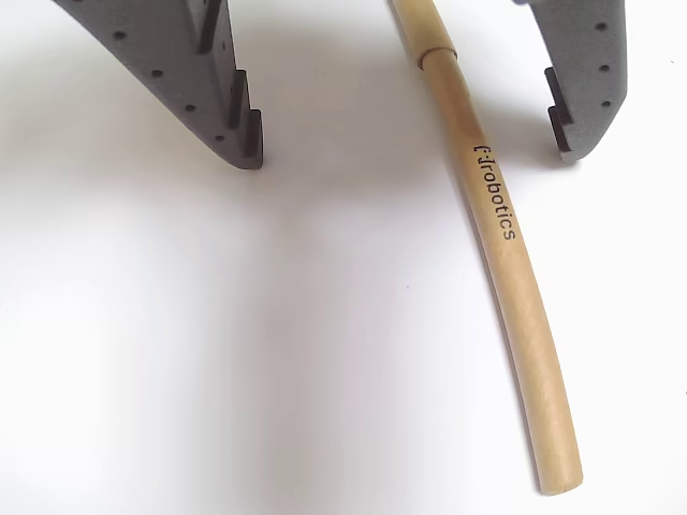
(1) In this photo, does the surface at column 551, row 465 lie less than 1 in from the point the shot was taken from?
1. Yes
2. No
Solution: 2
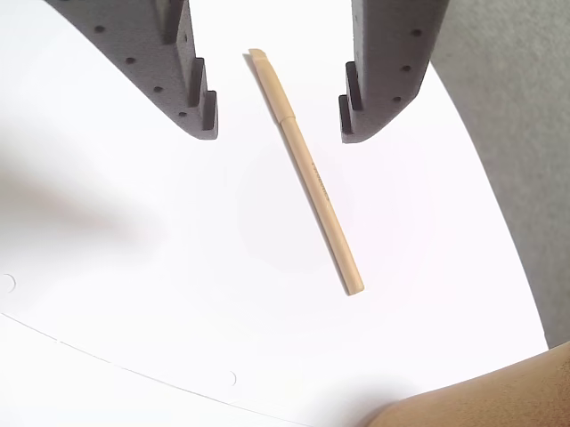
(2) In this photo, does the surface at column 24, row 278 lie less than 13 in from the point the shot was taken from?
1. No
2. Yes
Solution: 2
